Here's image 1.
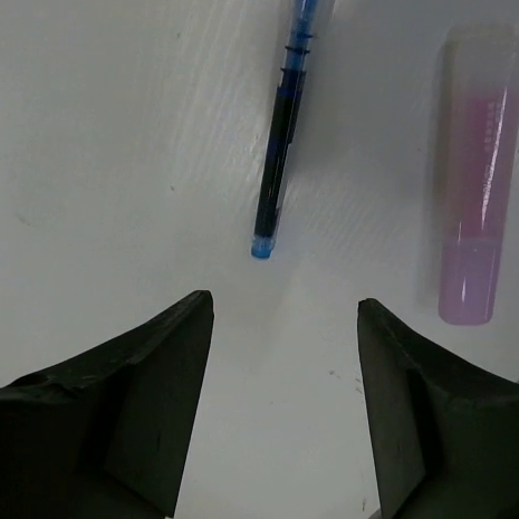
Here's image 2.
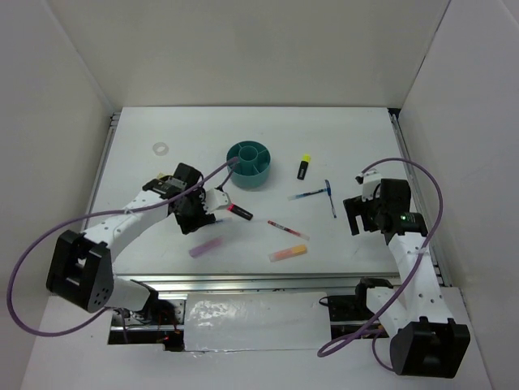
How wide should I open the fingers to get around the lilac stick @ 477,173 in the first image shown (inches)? about 1.1 in
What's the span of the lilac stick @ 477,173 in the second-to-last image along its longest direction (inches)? about 4.7 in
